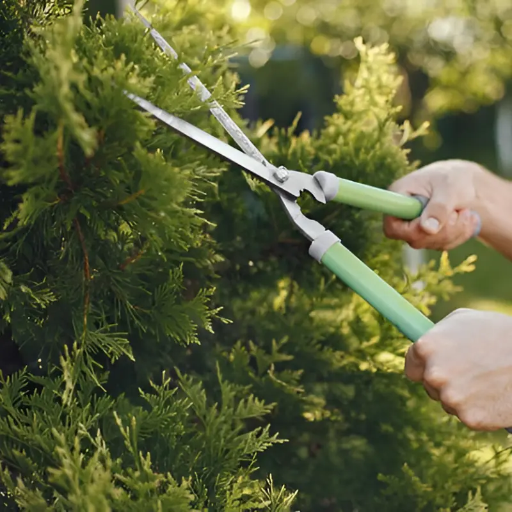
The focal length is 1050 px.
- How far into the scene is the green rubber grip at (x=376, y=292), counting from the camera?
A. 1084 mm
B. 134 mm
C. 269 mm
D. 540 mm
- A
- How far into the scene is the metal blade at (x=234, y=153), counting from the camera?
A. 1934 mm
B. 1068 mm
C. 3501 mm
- B
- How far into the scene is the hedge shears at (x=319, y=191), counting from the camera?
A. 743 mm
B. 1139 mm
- B
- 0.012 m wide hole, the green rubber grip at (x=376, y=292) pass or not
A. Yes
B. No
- B
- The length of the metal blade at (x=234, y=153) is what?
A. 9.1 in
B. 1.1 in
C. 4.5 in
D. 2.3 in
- A
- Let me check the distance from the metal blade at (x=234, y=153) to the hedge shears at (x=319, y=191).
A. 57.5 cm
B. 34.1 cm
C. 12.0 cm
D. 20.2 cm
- C
